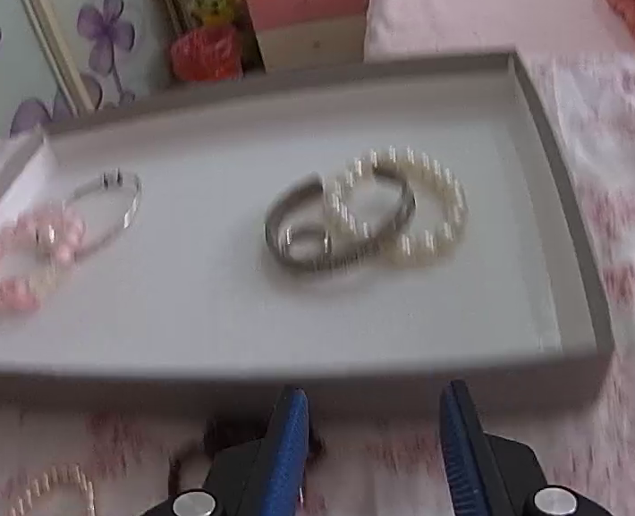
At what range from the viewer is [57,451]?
19.5 centimetres

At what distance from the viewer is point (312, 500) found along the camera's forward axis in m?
0.162

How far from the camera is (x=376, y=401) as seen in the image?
0.161m

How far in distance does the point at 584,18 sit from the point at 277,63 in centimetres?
117.9

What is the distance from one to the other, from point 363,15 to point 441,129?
1679mm

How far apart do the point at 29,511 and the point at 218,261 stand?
0.140 meters

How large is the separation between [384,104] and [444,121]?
3.8 centimetres

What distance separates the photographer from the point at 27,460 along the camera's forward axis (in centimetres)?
19.5

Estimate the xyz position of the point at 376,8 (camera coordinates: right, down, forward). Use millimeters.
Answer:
(142, -644, 1317)

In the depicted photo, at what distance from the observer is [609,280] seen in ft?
0.628

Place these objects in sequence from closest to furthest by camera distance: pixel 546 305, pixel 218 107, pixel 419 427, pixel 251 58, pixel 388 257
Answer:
pixel 419 427 → pixel 546 305 → pixel 388 257 → pixel 218 107 → pixel 251 58

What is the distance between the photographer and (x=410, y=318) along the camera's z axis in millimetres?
203

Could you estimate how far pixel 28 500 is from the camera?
179mm

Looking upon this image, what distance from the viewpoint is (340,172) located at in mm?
266

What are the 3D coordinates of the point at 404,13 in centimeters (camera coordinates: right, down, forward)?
(19.9, -58.8, 122.5)

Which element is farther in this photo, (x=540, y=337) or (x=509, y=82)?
(x=509, y=82)

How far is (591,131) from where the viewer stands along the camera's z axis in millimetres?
263

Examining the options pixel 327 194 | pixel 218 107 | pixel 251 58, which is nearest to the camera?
pixel 327 194

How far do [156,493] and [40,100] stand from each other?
1537mm

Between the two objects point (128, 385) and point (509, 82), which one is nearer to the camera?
point (128, 385)

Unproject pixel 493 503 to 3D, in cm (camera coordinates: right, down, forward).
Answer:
(2.6, 3.8, 7.5)

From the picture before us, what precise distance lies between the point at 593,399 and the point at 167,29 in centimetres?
230.5

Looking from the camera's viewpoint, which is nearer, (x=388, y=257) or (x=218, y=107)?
(x=388, y=257)
